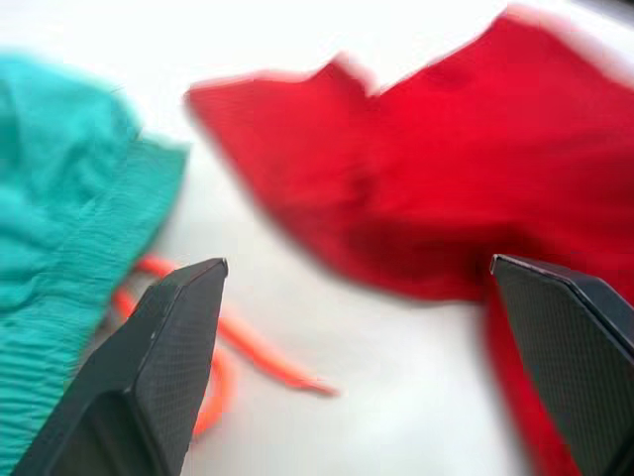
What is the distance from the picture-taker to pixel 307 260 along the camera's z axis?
191mm

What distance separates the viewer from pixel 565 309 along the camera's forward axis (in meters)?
0.070

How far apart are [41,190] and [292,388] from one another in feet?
0.449

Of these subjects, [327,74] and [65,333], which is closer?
[65,333]

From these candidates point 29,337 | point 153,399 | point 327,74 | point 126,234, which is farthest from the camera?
point 327,74

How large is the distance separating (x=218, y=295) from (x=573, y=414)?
0.251 feet

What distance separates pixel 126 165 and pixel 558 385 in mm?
186

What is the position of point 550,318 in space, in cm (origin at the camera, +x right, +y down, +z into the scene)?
(4.5, 1.6, 7.5)

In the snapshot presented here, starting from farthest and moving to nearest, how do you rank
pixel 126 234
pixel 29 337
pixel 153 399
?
pixel 126 234
pixel 29 337
pixel 153 399

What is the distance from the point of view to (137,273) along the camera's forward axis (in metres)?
0.164

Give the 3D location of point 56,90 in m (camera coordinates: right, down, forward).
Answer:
(-0.135, -0.076, 0.199)

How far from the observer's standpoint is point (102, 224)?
0.545ft

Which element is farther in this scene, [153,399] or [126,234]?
[126,234]

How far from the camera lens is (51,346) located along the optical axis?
127 mm

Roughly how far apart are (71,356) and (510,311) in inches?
5.26

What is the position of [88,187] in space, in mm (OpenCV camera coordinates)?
(-102, -22, 173)

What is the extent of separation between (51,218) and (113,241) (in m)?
0.026

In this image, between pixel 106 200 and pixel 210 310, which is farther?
pixel 106 200

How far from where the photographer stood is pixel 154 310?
0.219 feet

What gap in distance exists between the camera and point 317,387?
0.503 feet

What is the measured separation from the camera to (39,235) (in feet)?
0.491

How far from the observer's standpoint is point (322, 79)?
10.58 inches
